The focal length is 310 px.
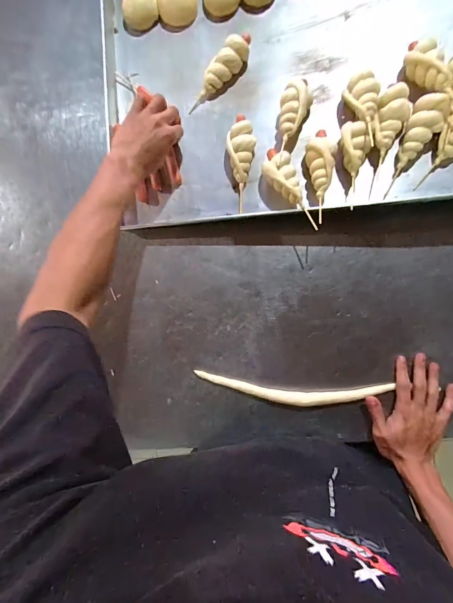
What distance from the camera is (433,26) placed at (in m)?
0.47

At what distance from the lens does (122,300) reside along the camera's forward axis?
0.56 m

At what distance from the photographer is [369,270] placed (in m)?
0.53

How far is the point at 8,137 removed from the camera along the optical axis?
22.60 inches

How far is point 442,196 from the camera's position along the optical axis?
18.07 inches

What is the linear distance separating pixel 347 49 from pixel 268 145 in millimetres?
189

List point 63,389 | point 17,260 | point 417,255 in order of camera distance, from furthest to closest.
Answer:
point 17,260 > point 417,255 > point 63,389

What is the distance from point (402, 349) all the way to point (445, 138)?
1.074 feet

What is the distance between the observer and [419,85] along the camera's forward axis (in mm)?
456

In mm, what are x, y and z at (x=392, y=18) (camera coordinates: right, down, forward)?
(255, -437, 478)

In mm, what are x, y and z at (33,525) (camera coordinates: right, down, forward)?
(-101, 118, 163)

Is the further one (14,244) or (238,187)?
(14,244)

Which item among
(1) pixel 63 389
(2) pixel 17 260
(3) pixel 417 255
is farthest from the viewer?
(2) pixel 17 260

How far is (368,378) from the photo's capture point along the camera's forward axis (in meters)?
0.52

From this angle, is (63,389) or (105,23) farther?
(105,23)

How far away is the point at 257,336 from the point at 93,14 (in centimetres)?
62.8

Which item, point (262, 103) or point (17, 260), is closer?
point (262, 103)

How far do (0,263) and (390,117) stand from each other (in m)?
0.70

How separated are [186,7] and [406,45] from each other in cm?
36.3

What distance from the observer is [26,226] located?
0.57m

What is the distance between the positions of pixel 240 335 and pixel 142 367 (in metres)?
0.19

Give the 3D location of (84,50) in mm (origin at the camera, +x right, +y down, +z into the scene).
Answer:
(-253, -446, 553)

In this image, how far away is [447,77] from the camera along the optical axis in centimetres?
42.1
